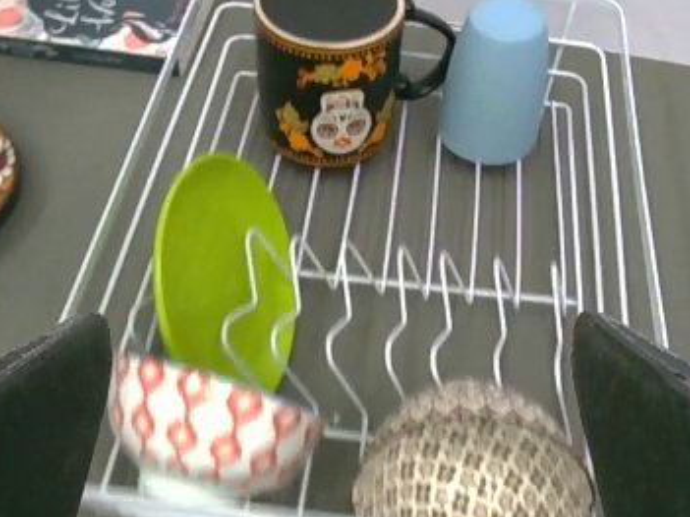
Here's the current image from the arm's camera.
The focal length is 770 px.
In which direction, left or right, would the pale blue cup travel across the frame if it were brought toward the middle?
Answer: Left.
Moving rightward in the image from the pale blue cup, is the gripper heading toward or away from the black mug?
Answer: Away from.
